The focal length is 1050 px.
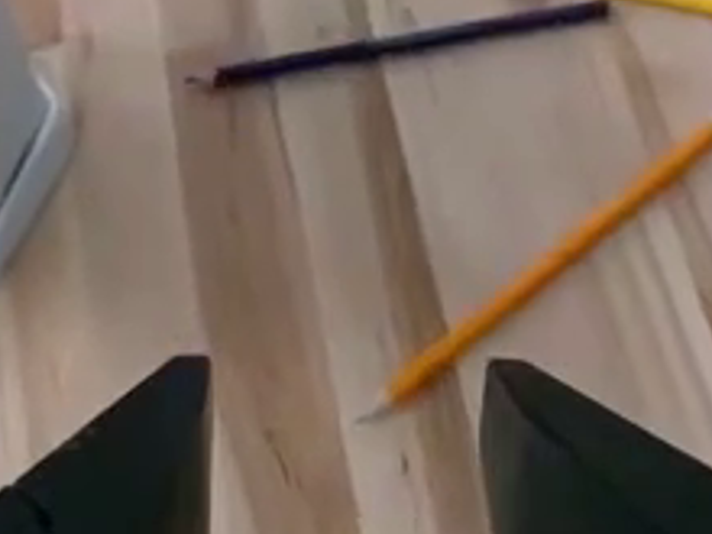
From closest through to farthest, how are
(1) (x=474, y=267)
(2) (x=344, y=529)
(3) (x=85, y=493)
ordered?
(3) (x=85, y=493), (2) (x=344, y=529), (1) (x=474, y=267)

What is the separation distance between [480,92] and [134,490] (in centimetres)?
36.6

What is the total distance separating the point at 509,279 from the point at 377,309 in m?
0.050

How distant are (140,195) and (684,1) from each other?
0.231 m

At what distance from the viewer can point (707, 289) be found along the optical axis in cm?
38.5

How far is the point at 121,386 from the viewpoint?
39.0cm

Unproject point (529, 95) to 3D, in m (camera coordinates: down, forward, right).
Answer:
(-0.068, 0.421, 0.068)

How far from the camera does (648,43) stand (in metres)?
0.424

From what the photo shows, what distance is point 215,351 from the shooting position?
392mm

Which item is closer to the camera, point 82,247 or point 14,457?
point 14,457

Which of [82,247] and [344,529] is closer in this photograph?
[344,529]

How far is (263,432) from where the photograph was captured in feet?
1.245

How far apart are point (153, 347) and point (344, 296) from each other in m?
0.075

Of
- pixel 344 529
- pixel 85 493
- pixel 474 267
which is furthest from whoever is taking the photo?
pixel 474 267

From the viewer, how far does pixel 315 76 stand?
1.421 feet

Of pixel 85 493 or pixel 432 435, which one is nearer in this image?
pixel 85 493

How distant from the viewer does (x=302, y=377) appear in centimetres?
38.6

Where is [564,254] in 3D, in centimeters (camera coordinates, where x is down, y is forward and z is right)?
(-0.5, 39.2, 7.5)

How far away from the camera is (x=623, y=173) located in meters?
0.405

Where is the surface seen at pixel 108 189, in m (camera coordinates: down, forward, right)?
(-0.032, 0.422, -0.102)

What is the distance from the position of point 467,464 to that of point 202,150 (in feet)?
0.536

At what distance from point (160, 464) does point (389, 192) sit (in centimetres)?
33.6

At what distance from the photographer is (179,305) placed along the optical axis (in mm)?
400
